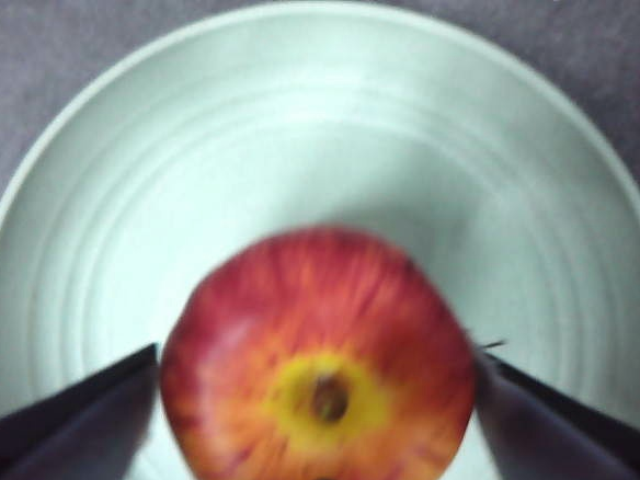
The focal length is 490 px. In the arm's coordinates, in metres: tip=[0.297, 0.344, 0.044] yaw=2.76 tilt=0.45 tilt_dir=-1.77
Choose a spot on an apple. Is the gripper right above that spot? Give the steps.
Apple: at (319, 374)
Going straight down, the gripper lands at: (316, 357)
Error right in the image ≈ 0.004 m
Error up in the image ≈ 0.001 m
Image right, in the arm's axes = (cos(yaw), sin(yaw)) = (cos(2.76), sin(2.76)) = (-0.928, 0.372)
Image up, in the arm's axes = (-sin(yaw), cos(yaw)) = (-0.372, -0.928)
Move = error right · image right + error up · image up = 0.004 · (-0.928, 0.372) + 0.001 · (-0.372, -0.928) = (-0.004, 0.001) m
Target = tip + move = (0.297, 0.344) + (-0.004, 0.001) = (0.293, 0.345) m
Distance to move = √((-0.004)² + 0.001²) = 0.004 m
Lined up (within 0.02 m)? 0.004 < 0.02, so yes
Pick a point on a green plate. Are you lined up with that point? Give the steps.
Green plate: at (319, 144)
Going straight down, the gripper lands at: (316, 357)
Error right in the image ≈ -0.002 m
Error up in the image ≈ 0.067 m
Image right, in the arm's axes = (cos(yaw), sin(yaw)) = (cos(2.76), sin(2.76)) = (-0.928, 0.372)
Image up, in the arm's axes = (-sin(yaw), cos(yaw)) = (-0.372, -0.928)
Move = error right · image right + error up · image up = -0.002 · (-0.928, 0.372) + 0.067 · (-0.372, -0.928) = (-0.023, -0.063) m
Target = tip + move = (0.297, 0.344) + (-0.023, -0.063) = (0.274, 0.281) m
Distance to move = √((-0.023)² + (-0.063)²) = 0.067 m
Lined up (within 0.02 m)? 0.067 ≥ 0.02, so no
